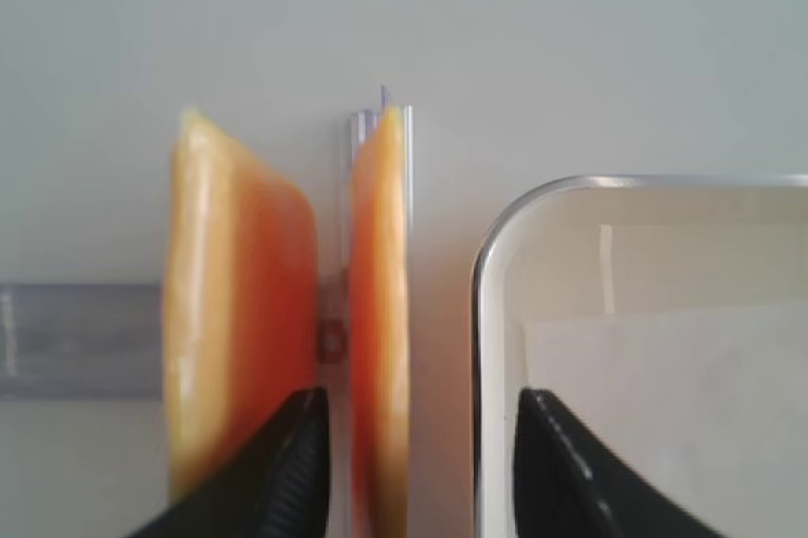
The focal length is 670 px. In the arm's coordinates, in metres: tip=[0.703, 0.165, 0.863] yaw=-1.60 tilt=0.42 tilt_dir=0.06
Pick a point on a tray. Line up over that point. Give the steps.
Tray: pixel (486, 373)
Spot straight below the gripper: (422, 415)
Gap right in the image ≈ 0.017 m
Gap up in the image ≈ -0.001 m
Image right, in the arm's axes = (cos(yaw), sin(yaw)) = (cos(-1.60), sin(-1.60)) = (-0.029, -1.000)
Image up, in the arm's axes = (-sin(yaw), cos(yaw)) = (1.000, -0.029)
Move = gap right × image right + gap up × image up = 0.017 × (-0.029, -1.000) + (-0.001) × (1.000, -0.029) = (-0.001, -0.017) m
Target = tip + move = (0.703, 0.165) + (-0.001, -0.017) = (0.702, 0.148) m
Length of the move = √((-0.001)² + (-0.017)²) = 0.017 m
Lined up before the move (within 0.02 m)? 0.017 < 0.02, so yes
